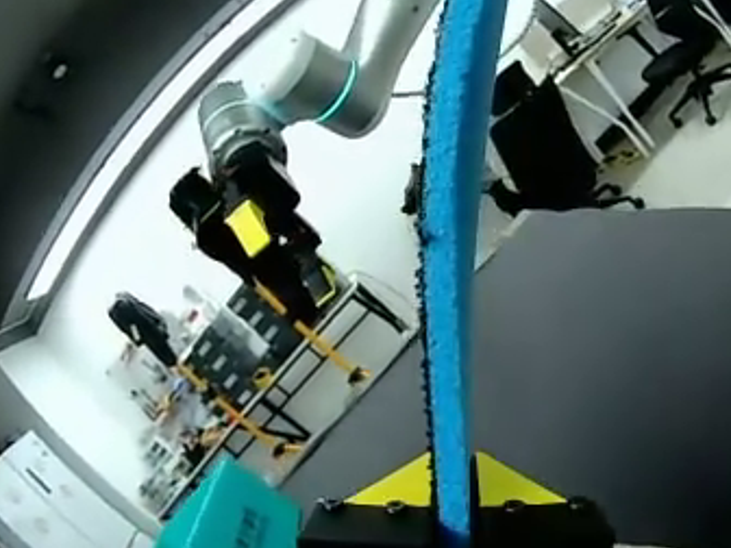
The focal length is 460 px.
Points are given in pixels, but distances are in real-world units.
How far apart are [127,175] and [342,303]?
6.649 feet

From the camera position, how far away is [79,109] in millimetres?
2726

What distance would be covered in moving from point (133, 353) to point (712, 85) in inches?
185.07

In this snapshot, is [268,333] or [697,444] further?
[268,333]

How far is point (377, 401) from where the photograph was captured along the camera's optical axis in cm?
80.4

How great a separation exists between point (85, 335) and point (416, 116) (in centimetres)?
312.2

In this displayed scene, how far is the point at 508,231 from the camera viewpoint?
0.922m

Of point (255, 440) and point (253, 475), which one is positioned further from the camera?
point (255, 440)

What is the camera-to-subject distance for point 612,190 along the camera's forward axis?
252.9cm

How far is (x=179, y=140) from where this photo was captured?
3.135 m

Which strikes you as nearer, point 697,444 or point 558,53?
point 697,444

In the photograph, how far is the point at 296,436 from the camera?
3314 mm

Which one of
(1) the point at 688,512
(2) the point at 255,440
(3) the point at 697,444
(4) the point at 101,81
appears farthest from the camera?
(2) the point at 255,440

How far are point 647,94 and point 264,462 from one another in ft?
13.794

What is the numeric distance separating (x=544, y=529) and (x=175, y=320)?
3524mm

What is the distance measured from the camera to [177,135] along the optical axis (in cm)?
313.3

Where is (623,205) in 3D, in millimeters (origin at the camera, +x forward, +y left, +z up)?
(2281, -1438, 400)

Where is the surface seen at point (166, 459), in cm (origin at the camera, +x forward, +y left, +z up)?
(321.2, 164.4, -143.1)

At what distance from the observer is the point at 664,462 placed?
0.782 ft

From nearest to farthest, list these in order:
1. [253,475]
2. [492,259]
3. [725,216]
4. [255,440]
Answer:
[725,216], [253,475], [492,259], [255,440]

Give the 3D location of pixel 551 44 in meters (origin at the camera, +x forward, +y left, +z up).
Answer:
(2.850, -1.280, 1.697)

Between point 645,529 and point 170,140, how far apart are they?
355.0 cm

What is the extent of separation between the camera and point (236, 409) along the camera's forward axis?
279.9 centimetres
